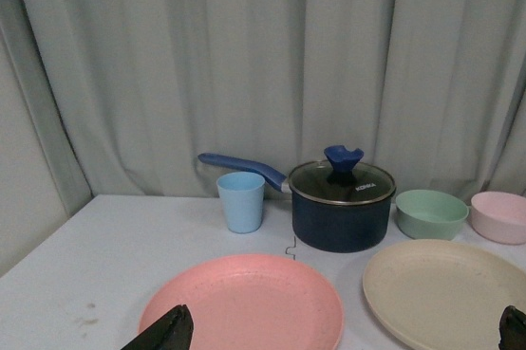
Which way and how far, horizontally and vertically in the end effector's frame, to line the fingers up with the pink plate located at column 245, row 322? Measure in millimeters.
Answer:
Move the gripper 78 millimeters left and 251 millimeters down.
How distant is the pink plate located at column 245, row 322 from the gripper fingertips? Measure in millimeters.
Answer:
Estimated at 367 millimeters.
